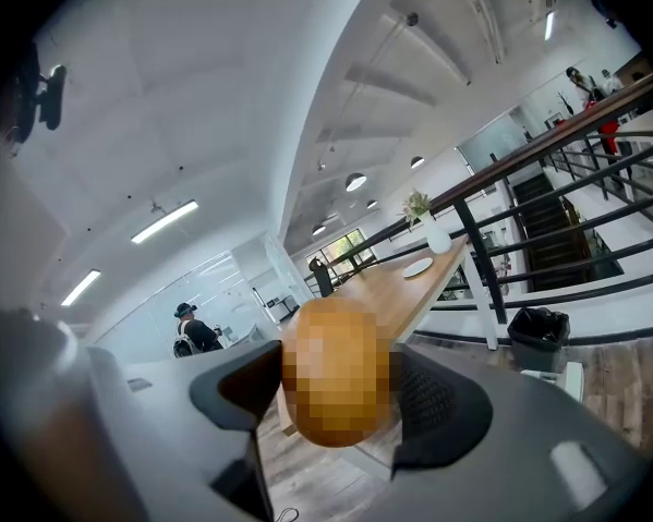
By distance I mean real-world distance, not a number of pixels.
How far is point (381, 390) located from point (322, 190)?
241.13 inches

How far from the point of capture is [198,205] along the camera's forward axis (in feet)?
9.443

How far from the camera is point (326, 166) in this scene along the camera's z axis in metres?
4.391

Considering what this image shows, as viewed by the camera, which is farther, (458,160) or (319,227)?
(319,227)

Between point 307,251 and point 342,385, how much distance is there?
6833 mm

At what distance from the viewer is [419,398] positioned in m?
0.060

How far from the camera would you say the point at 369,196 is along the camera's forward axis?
22.314ft

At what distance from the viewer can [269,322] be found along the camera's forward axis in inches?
131.91

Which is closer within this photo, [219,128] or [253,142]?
[219,128]

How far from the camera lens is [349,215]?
692.4 cm

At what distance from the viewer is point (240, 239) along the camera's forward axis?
140.83 inches

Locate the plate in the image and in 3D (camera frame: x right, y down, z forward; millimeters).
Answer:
(419, 267), at (422, 29, 684)

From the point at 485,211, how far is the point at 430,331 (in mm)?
4984

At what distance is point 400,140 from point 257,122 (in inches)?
196.02

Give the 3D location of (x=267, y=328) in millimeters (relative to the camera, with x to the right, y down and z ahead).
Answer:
(-1273, 1442, 3292)

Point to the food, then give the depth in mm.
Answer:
(335,369), 77 mm

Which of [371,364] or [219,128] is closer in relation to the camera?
[371,364]

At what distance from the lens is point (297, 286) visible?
388.9 cm

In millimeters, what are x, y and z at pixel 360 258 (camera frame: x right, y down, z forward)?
(1687, -111, 8087)
